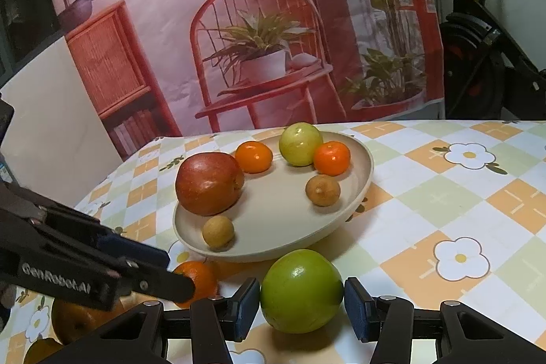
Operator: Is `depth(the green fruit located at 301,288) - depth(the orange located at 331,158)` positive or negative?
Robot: Negative
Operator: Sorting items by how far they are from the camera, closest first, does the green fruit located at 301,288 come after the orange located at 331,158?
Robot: No
